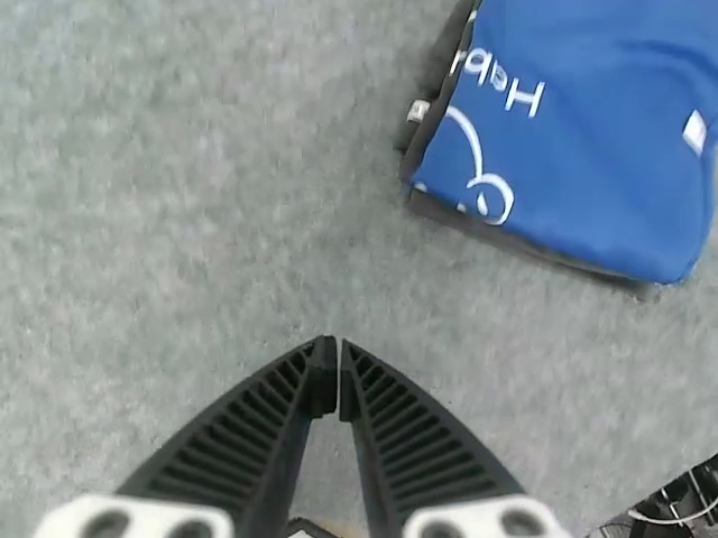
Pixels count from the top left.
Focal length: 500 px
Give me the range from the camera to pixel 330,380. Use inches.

Roughly 4.9 in

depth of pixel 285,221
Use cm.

Roughly 28.1 cm

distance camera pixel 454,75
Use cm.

Roughly 27.2 cm

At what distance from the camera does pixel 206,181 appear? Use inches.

Roughly 11.0 in

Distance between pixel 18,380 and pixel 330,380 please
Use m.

Roughly 0.232 m

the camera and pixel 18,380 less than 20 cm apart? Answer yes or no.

No

